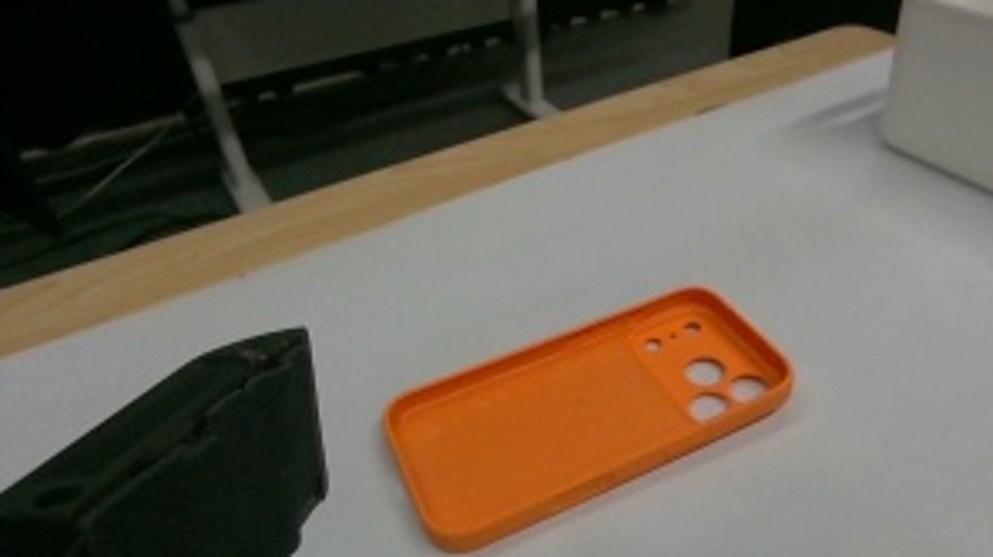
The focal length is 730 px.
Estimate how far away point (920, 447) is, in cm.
27.5
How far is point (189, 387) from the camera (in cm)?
7.2
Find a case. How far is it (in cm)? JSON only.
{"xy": [588, 414], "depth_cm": 28.6}
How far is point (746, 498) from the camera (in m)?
0.258
